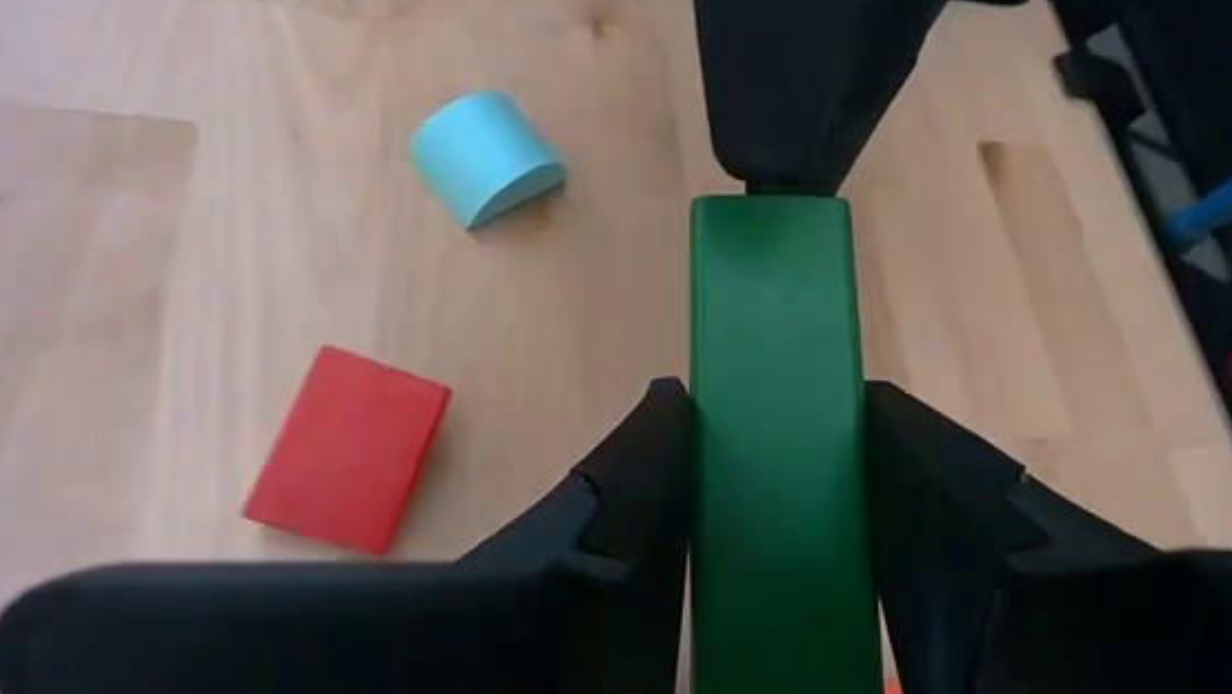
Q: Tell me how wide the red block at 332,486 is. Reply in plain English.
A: 2.9 centimetres wide.
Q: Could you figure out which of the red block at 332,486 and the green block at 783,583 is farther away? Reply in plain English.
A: The farther one is the red block.
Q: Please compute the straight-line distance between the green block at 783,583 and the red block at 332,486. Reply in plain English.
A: It's about 10.4 centimetres.
